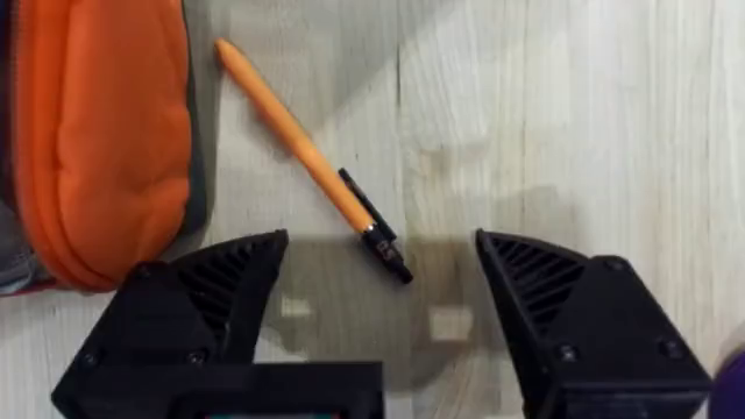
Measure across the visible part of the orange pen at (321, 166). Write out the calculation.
Actual size ≈ 14.5 cm
Edges: (219, 40), (411, 277)
Apparent size = √((411 - 219)² + (277 - 40)²) = 305 px
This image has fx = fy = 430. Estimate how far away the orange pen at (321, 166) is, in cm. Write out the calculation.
Depth = focal length × actual size / apparent size = 430 × 14.5 / 305 = 20.4 cm
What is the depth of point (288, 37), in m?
0.209
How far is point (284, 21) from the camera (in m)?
0.208
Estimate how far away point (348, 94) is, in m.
0.212
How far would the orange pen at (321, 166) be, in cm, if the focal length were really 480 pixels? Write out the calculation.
Depth = focal length × actual size / apparent size = 480 × 14.5 / 305 = 22.8 cm
